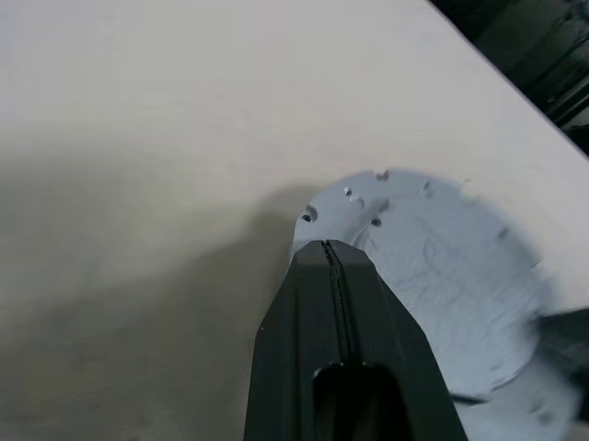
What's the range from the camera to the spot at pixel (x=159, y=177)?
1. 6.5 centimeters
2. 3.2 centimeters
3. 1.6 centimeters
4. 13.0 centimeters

4

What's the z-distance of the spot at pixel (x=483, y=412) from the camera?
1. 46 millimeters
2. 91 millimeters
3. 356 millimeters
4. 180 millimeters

2

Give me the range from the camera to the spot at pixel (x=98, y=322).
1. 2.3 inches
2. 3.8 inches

2

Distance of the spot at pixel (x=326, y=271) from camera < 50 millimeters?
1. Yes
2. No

2

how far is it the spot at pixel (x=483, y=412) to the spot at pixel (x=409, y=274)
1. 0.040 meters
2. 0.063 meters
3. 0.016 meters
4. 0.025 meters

1

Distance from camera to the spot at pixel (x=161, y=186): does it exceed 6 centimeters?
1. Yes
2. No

1

